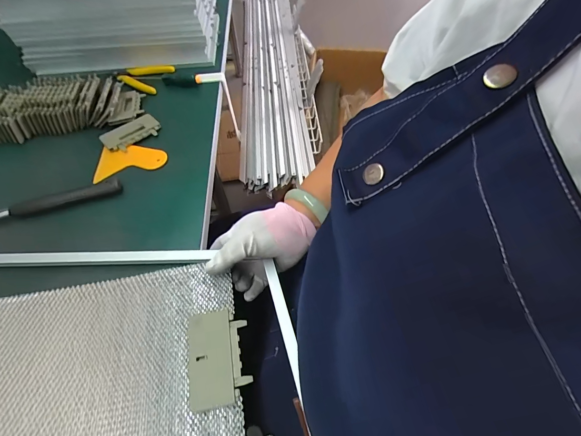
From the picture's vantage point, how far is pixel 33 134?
48.7 cm

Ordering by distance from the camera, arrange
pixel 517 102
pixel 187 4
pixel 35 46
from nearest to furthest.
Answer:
1. pixel 517 102
2. pixel 187 4
3. pixel 35 46

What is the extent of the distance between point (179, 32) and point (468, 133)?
1.845 ft

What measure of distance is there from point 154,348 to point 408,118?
306 mm

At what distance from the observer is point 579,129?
124mm

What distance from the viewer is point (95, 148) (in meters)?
0.471

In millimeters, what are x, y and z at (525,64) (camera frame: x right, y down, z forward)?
(115, -75, 150)

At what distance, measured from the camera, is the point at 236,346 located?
0.301 meters

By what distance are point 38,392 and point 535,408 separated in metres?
0.376

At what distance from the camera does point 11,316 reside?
315 millimetres

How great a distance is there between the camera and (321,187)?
346mm

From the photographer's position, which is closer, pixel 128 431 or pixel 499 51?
pixel 499 51

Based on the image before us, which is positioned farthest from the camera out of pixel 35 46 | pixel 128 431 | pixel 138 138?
pixel 35 46

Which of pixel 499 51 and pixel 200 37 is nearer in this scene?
pixel 499 51

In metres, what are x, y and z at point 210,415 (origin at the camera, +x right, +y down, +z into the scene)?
(-0.071, 0.176, 0.273)

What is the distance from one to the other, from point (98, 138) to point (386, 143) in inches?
18.09

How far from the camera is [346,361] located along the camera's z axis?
188 mm

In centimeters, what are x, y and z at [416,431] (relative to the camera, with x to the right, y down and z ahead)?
(5.4, 9.1, 13.1)

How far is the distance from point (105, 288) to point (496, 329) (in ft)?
1.160

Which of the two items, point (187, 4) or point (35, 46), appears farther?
point (35, 46)

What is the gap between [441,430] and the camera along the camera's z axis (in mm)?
124

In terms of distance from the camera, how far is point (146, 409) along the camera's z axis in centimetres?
27.6
